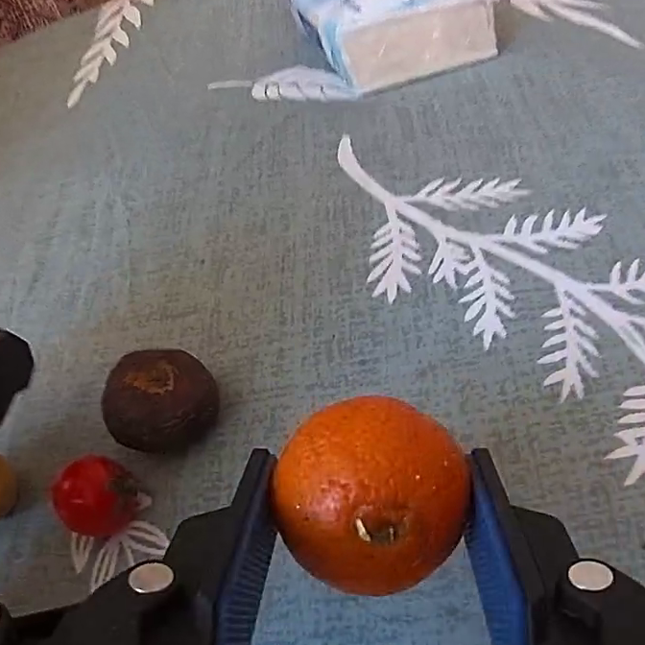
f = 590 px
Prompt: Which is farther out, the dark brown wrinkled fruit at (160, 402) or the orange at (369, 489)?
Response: The dark brown wrinkled fruit

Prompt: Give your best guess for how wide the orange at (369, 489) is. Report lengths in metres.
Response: Approximately 0.04 m

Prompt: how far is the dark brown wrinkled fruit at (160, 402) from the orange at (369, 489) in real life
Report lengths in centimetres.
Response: Approximately 10 cm

